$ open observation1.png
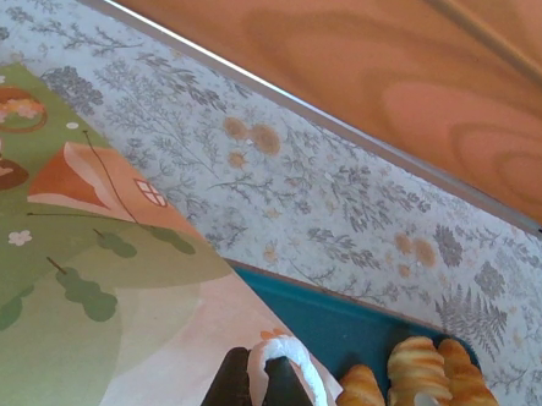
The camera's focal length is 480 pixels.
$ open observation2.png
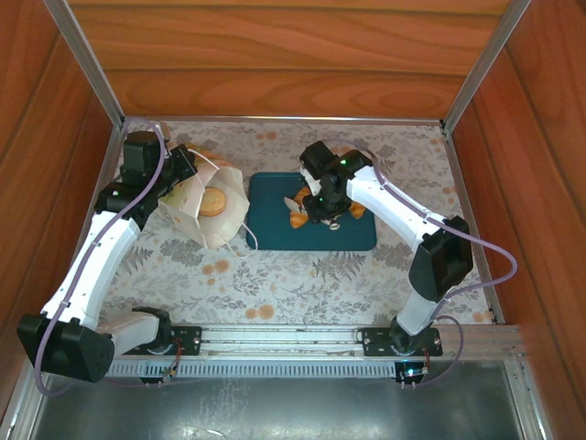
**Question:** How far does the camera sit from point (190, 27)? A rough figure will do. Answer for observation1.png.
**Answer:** 538 mm

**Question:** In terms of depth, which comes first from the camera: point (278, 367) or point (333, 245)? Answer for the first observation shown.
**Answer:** point (278, 367)

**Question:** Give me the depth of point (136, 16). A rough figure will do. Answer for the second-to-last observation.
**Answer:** 504 mm

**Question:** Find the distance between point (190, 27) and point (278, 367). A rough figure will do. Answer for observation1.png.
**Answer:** 519 mm

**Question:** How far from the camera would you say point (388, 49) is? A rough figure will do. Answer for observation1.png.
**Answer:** 567 mm

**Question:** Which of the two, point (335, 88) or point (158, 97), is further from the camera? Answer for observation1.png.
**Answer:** point (335, 88)

